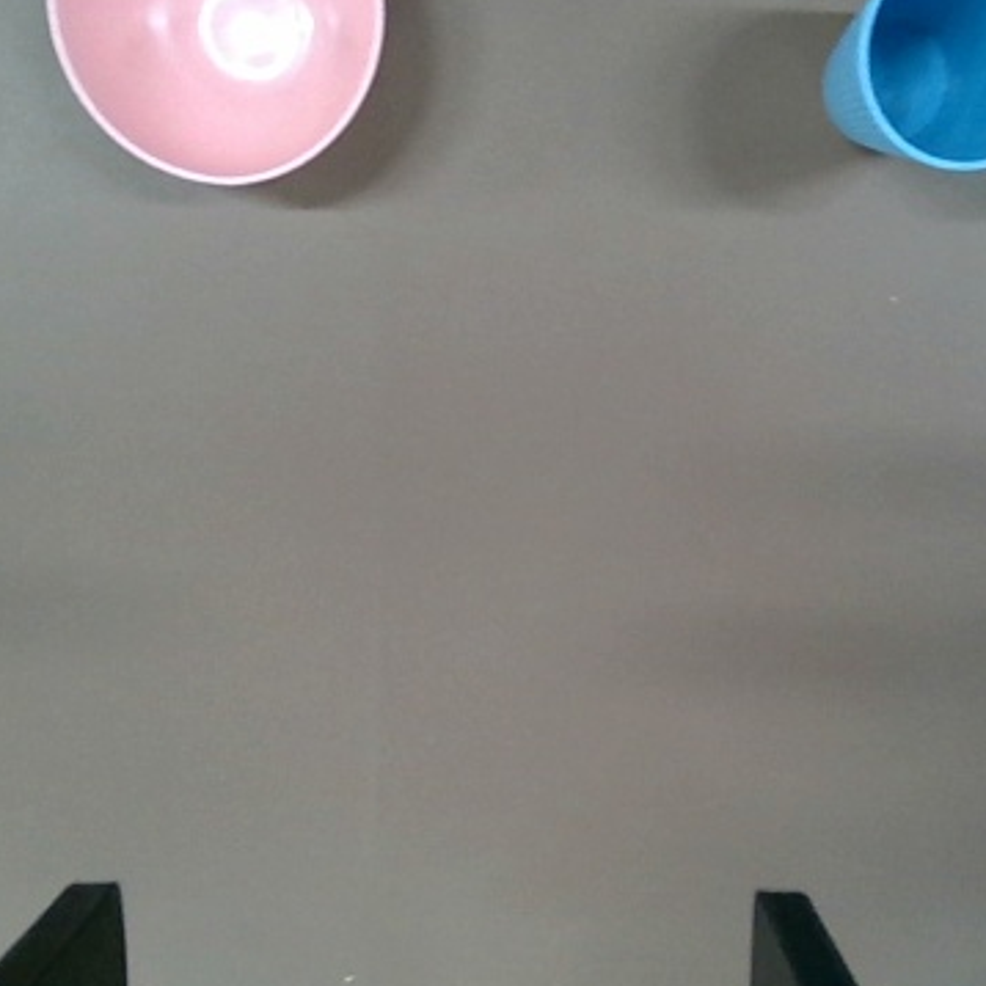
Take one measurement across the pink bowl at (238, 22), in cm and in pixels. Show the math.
Actual size ≈ 13.5 cm
Edge pixels: (50, 22), (384, 22)
Size in the image = 384 − 50 = 334 px
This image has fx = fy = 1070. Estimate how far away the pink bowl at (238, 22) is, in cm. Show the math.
Distance = focal length × actual size ÷ size in the image = 1070 × 13.5 ÷ 334 = 43.2 cm
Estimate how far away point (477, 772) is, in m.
0.57
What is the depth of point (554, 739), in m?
0.57
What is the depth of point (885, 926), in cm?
59.5
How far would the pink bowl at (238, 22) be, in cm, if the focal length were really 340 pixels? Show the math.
Distance = focal length × actual size ÷ size in the image = 340 × 13.5 ÷ 334 = 13.7 cm
